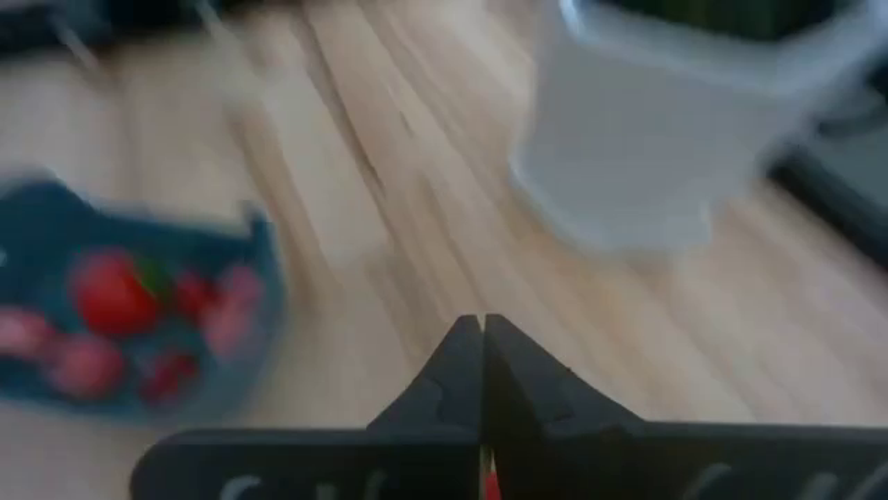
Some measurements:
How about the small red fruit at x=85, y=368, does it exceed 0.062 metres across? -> no
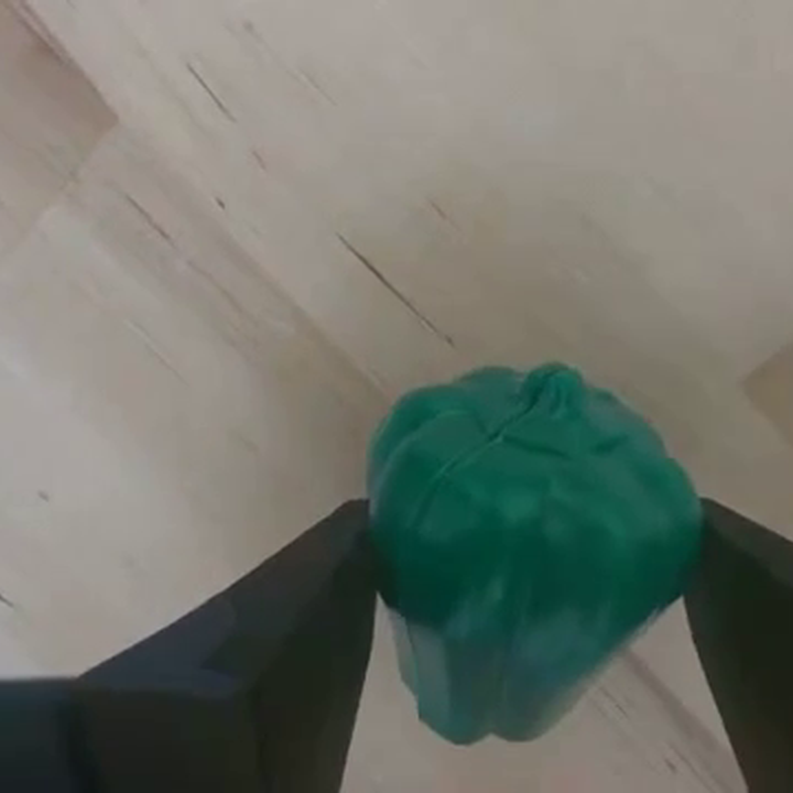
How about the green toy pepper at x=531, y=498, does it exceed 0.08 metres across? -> no
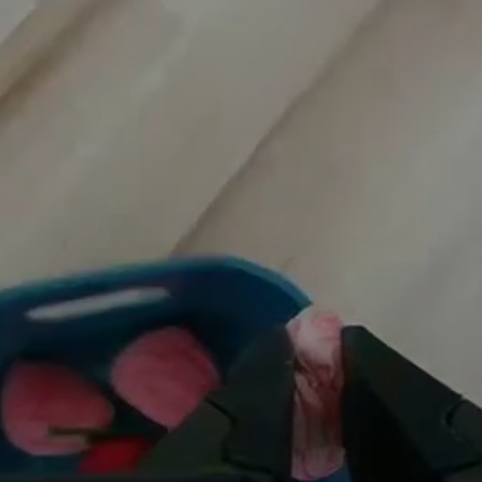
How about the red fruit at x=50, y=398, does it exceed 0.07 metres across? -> no
